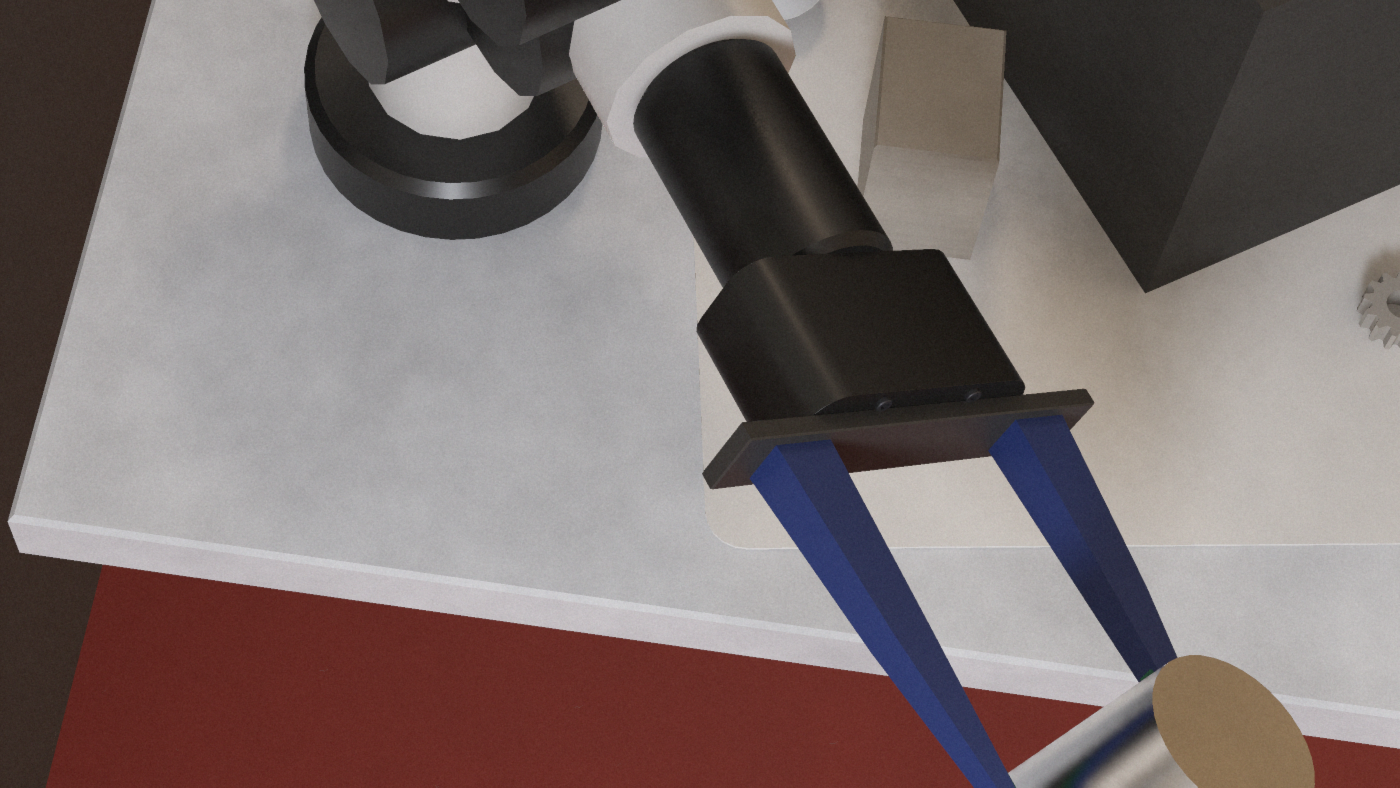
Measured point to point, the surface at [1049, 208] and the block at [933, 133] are 8 cm apart.
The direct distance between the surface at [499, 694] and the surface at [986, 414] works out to 93 cm.
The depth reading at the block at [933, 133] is 90 cm.
